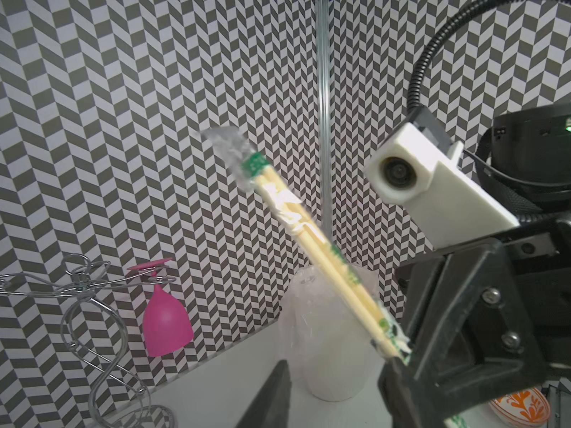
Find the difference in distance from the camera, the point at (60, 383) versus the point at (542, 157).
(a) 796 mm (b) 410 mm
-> b
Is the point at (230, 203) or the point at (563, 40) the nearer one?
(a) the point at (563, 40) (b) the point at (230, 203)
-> a
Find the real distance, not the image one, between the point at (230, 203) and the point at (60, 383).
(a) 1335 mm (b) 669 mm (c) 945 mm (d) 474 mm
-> d
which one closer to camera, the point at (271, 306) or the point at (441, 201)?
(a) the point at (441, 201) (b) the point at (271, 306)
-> a
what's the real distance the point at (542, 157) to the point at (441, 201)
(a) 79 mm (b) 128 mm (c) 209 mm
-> a
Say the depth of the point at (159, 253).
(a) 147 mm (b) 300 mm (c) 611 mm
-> c
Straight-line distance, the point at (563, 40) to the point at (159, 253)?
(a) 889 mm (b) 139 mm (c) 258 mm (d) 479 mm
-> a
